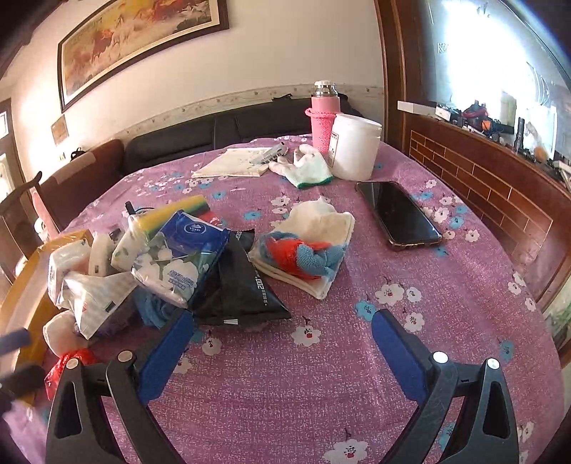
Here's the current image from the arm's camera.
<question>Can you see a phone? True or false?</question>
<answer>True</answer>
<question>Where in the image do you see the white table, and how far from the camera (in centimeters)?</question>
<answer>White table not visible</answer>
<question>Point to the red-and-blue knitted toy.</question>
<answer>(303, 259)</answer>
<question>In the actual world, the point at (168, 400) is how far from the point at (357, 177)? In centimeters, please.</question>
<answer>39.1</answer>
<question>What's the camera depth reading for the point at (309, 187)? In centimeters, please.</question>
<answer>34.1</answer>
